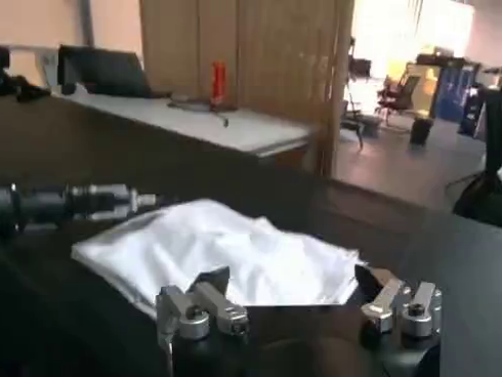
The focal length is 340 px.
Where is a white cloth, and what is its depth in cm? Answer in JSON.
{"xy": [190, 239], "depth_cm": 41.9}
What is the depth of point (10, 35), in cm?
268.0
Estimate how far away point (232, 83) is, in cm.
183.5
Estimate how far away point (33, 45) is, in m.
2.822
